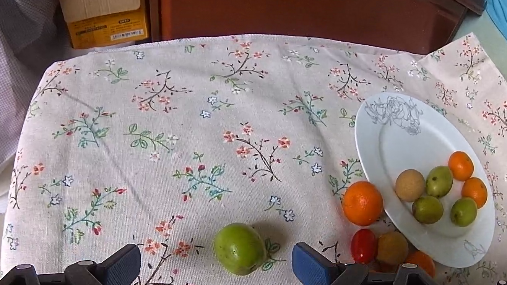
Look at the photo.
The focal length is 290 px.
1. Would the cardboard box at 102,3 be on the left or right hand side of a person facing the camera head-on?
right
2. A gripper sweeps horizontally across the image from the left edge to the right edge. Which does it pass first, the orange at 362,203 or the lone green fruit at 239,254?
the lone green fruit
3. An arrow in the image starts at the orange at 362,203 and ends at the lone green fruit at 239,254. Ignoring vertical movement, which way does it point, right or left?
left
